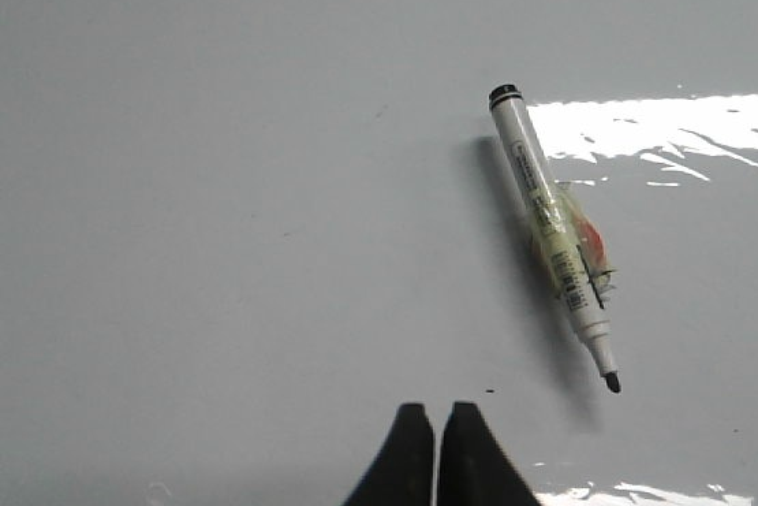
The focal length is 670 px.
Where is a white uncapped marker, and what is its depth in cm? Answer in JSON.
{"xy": [555, 241], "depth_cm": 26.7}
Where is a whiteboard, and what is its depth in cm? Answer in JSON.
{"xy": [205, 231], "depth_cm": 29.5}
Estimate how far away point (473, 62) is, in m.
0.322
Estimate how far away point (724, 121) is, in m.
0.311
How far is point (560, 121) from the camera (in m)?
0.311
